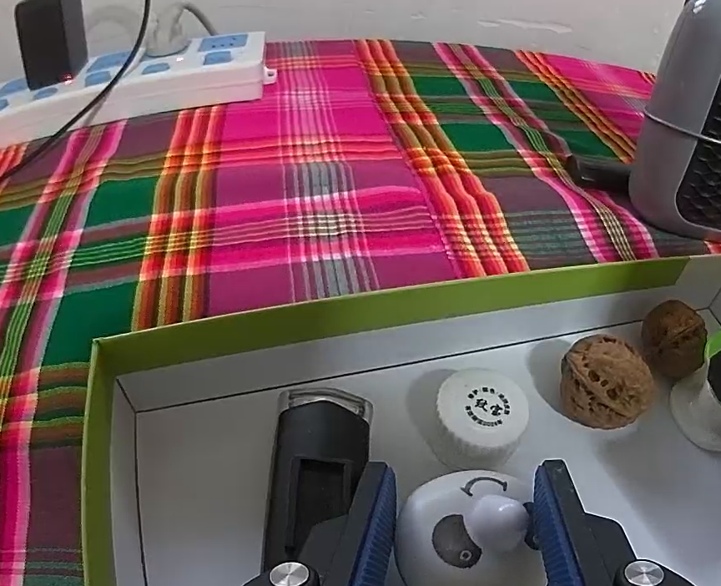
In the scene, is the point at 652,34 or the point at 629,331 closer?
the point at 629,331

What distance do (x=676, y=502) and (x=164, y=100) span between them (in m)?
0.338

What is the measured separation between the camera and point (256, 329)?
5.55 inches

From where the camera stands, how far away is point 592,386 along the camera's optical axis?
139 millimetres

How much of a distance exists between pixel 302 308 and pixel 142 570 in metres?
0.085

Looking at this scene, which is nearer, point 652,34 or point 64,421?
point 64,421

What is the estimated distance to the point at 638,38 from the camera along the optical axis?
0.483m

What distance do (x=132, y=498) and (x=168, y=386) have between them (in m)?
0.035

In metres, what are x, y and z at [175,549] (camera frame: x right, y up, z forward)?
(-0.054, -0.067, 0.122)

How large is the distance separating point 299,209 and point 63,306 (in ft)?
0.364

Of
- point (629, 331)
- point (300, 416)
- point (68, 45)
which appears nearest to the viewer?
point (300, 416)

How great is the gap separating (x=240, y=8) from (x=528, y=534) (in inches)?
18.92

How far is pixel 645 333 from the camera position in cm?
16.4

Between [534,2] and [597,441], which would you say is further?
[534,2]

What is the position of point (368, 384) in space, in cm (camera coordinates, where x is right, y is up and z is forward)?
(0.2, -2.9, 16.1)

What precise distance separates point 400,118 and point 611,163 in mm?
127

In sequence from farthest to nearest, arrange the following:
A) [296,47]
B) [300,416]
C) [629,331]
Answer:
[296,47] → [629,331] → [300,416]

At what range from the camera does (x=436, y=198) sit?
23.6 cm

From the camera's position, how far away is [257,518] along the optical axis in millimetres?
130

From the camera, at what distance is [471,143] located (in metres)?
0.283

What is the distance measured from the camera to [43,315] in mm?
180

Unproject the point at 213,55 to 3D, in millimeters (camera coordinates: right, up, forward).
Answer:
(-102, 154, 302)

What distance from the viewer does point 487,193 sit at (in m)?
0.241
